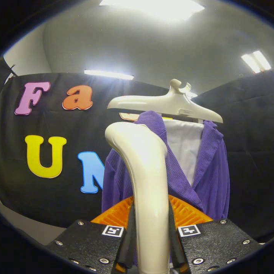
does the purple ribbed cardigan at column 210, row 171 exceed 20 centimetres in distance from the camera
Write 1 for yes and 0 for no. 1
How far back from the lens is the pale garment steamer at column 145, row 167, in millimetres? Somewhere near 114 millimetres.
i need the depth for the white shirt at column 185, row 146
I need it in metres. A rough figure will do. Somewhere near 0.29 metres.
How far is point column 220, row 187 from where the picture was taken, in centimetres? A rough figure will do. That's 26 centimetres.
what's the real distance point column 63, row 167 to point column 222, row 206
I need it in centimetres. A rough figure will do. The distance is about 83 centimetres.
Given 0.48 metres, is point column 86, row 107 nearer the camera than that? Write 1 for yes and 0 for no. 0
